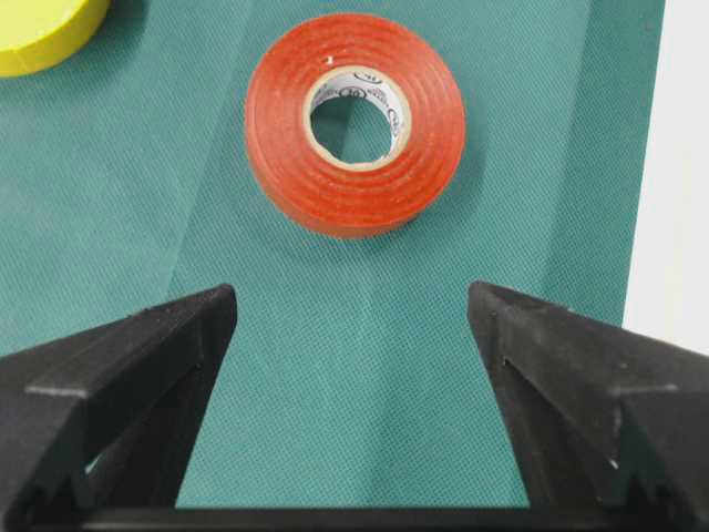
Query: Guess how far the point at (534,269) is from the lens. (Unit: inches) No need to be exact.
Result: approx. 10 inches
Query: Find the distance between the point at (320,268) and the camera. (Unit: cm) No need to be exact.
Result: approx. 25 centimetres
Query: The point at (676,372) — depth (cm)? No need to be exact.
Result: approx. 9 centimetres
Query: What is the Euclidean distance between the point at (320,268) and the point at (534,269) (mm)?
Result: approx. 77 millimetres
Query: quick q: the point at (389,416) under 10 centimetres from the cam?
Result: no
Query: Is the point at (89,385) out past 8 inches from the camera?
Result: no
